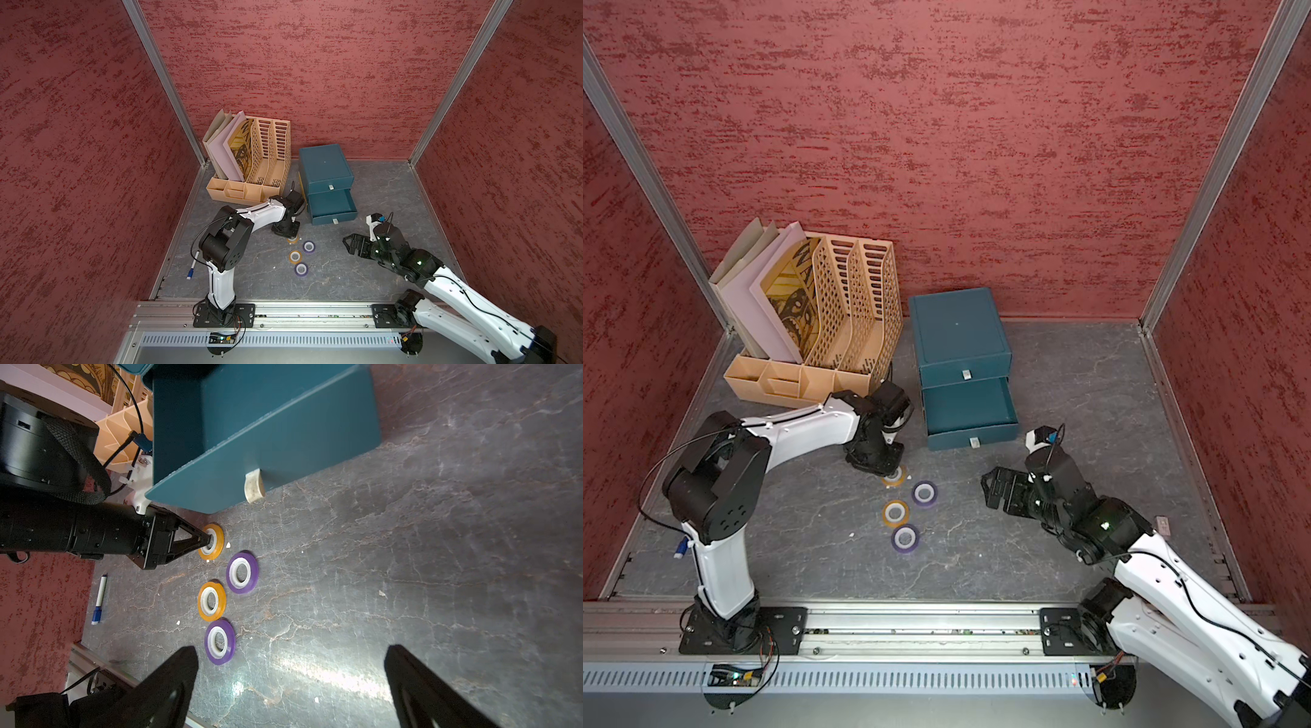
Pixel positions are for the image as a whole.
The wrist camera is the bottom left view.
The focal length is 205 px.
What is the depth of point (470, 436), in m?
0.180
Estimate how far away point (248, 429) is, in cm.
11.7
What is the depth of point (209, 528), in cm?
33.1
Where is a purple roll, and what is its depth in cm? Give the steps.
Location: (253, 568)
Opposite edges: (242, 551), (242, 593)
Span in pixels = 593 - 551 = 42 px
Real span ≈ 5.5 cm
Distance = focal length * real span / span in pixels = 205 * 5.5 / 42 = 26.8 cm
